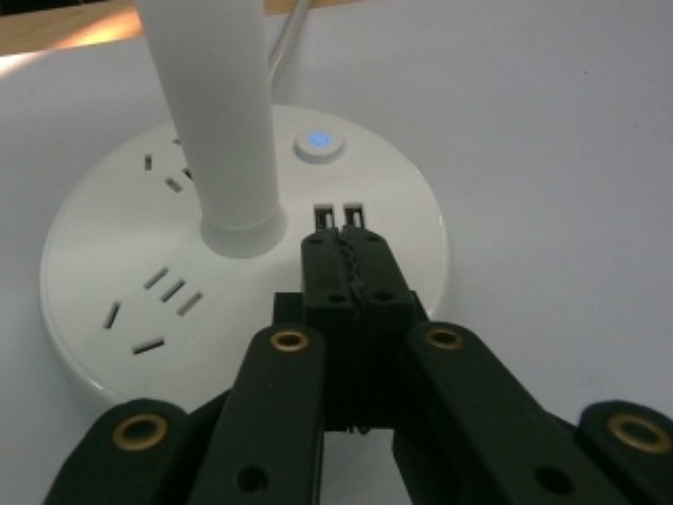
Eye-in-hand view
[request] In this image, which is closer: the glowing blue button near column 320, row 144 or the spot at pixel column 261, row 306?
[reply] spot at pixel column 261, row 306
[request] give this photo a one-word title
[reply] outlets
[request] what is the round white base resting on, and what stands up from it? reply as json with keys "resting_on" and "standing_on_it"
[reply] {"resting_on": "pale flat surface", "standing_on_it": "white post"}
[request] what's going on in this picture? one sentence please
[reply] a black robot gripper with its jaws closed reaches over a round white base that has power sockets, usb ports, a lit button and a white post rising from it.
